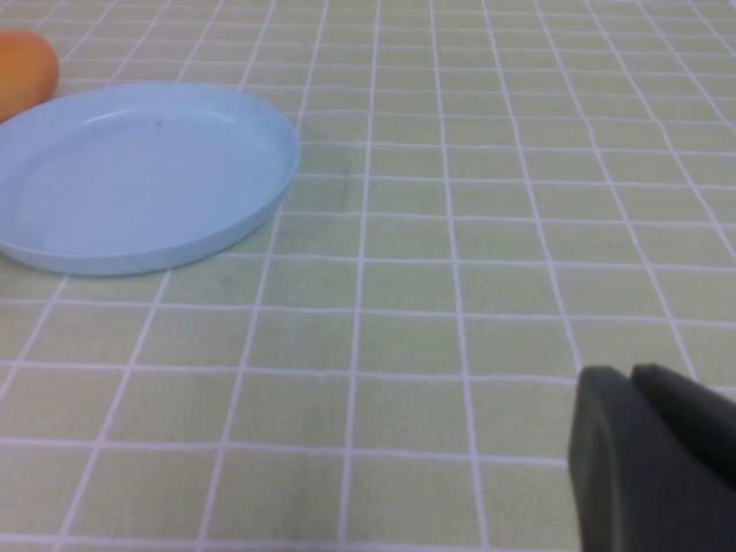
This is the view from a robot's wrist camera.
From the lens, the blue plate located at <139, 173> is about forty-three centimetres away.
Measured from the camera, the point at <576, 162> is forty-six centimetres away.
The direct distance between the point at <629, 530> and the mango located at <25, 71> works out to forty-nine centimetres.
